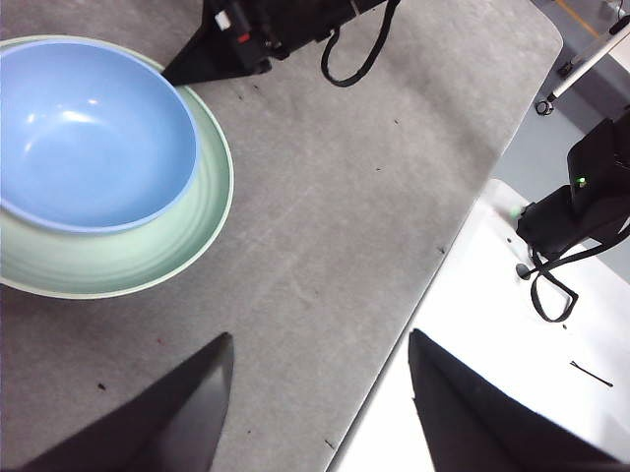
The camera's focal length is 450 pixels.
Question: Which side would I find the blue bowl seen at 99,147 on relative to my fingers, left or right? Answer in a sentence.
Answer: Relative to the end effector, the blue bowl seen at 99,147 falls on the left.

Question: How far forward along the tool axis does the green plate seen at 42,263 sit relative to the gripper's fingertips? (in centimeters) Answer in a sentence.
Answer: In the pointing direction, the distance still to close between the jaws and the green plate seen at 42,263 is 13.7 centimeters.

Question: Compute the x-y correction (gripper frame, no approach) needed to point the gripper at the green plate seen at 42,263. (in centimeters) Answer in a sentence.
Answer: The alignment correction needed for the green plate seen at 42,263 in the gripper frame is 16.5 centimeters left and 3.6 centimeters down.

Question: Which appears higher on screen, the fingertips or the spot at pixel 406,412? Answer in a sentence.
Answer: In the picture, the fingertips appear higher than the spot at pixel 406,412.

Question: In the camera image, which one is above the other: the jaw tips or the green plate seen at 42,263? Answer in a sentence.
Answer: In the camera image, the green plate seen at 42,263 is above the jaw tips.

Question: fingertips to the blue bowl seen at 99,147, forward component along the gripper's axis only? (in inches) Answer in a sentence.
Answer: Depth-wise, along the approach, the blue bowl seen at 99,147 lies in front of the fingers by 8.3 inches.

